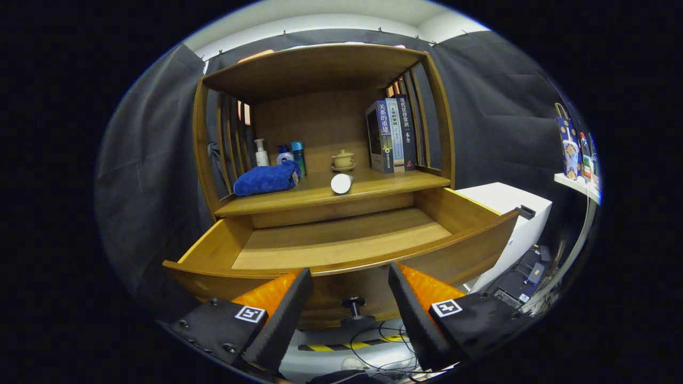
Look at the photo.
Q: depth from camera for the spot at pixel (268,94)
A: 50.4 cm
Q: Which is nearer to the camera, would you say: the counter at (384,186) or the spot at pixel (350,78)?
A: the counter at (384,186)
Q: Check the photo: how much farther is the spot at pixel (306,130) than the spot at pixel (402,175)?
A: 17.6 cm
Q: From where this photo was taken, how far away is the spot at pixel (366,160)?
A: 71.4 cm
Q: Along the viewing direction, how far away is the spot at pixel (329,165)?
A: 70.2 cm
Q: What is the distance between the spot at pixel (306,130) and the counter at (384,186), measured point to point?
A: 46.4 cm
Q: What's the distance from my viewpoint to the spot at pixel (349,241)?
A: 39.1 cm
